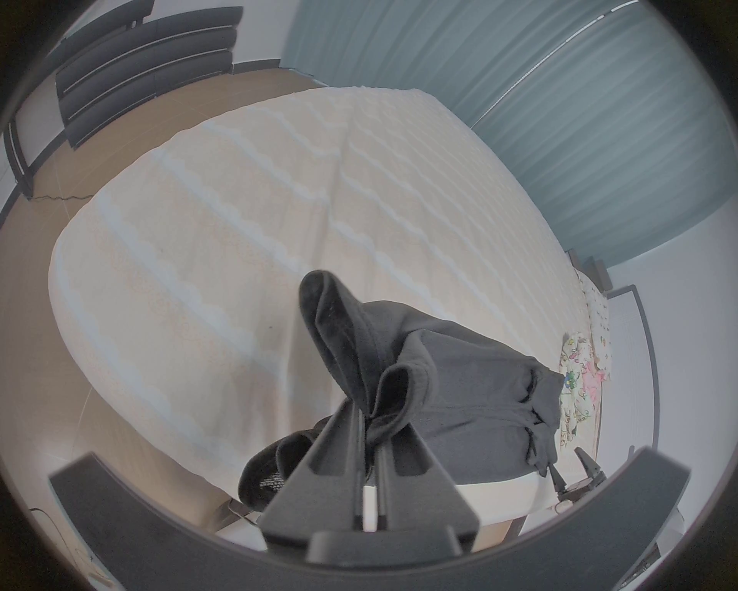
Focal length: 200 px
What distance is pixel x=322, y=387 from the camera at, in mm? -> Depth: 143 mm.
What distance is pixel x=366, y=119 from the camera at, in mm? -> Depth: 306 mm.
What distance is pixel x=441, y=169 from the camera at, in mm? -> Depth: 370 mm.
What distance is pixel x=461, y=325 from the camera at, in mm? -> Depth: 239 mm.
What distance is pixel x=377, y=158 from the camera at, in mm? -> Depth: 275 mm.
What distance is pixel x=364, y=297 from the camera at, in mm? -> Depth: 186 mm.
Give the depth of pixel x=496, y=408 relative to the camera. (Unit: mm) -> About 230 mm.
